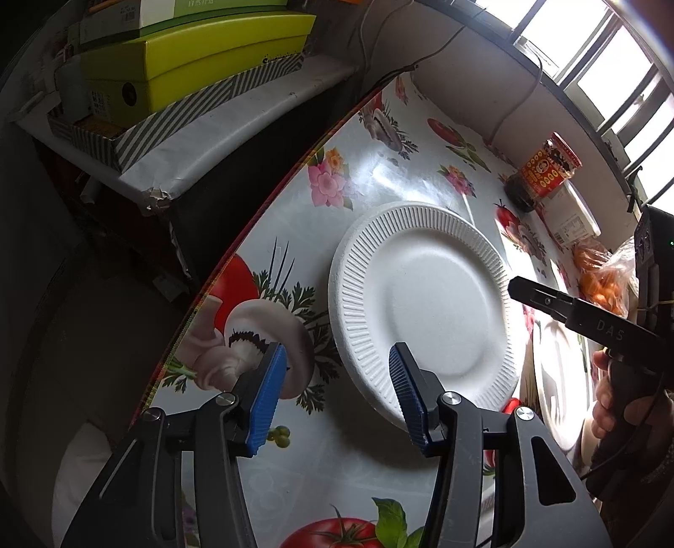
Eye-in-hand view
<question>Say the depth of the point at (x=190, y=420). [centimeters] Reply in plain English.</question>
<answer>Approximately 6.5 centimeters.</answer>
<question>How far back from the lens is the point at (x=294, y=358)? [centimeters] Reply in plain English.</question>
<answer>Its depth is about 13.6 centimeters.</answer>
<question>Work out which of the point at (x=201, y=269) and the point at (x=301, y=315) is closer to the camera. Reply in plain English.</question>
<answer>Looks like the point at (x=301, y=315).</answer>
